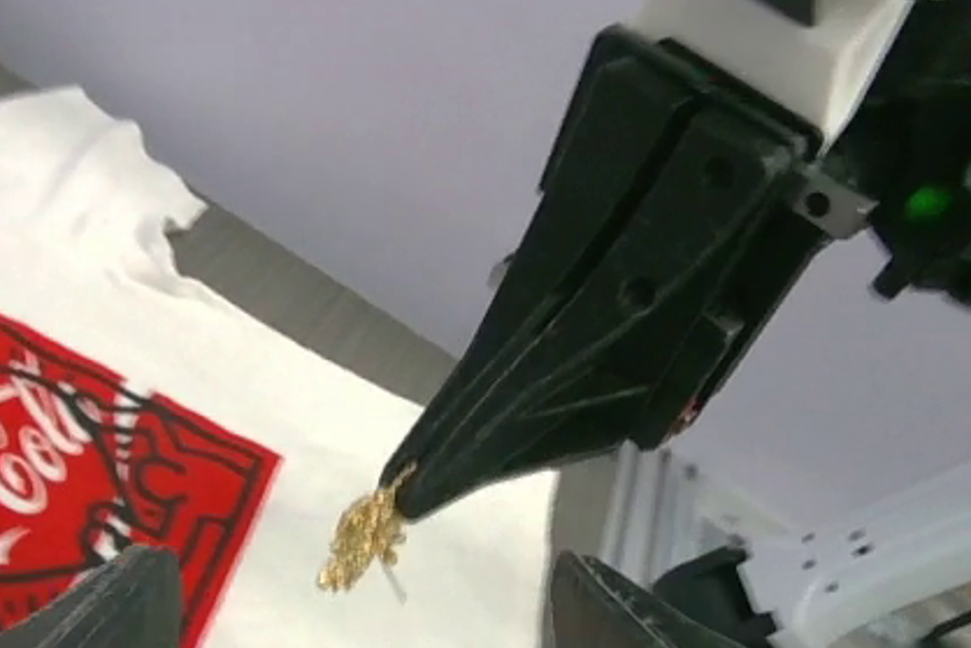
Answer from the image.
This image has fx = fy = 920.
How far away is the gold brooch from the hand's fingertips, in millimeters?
85 mm

